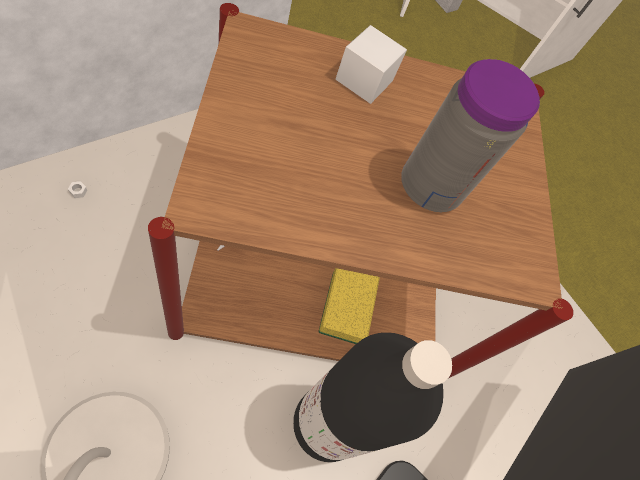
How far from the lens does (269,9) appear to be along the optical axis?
43.51 inches

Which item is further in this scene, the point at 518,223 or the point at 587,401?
the point at 587,401

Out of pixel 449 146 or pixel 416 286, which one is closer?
pixel 449 146

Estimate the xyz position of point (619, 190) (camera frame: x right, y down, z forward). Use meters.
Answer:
(1.102, -0.182, 1.847)

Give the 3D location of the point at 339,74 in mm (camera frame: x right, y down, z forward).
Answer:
(19, -159, 482)

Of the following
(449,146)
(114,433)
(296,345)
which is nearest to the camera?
(449,146)

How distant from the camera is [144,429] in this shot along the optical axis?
1.802 ft

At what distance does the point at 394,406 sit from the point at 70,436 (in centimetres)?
36.9

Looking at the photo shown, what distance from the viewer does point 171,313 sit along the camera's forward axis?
1.735 ft

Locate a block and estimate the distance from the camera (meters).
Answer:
[370,63], 0.451 meters

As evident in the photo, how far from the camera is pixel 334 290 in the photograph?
64.9cm

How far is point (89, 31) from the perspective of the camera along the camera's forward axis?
0.911 meters

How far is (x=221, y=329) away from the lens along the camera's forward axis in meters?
0.626

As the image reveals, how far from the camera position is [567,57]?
6.834ft

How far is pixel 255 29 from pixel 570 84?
1.960 meters

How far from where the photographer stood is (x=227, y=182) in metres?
0.413

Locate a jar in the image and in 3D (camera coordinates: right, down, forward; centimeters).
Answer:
(469, 134), at (10.5, -7.4, 35.2)

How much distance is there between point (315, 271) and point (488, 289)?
308mm

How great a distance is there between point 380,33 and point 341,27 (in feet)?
5.210
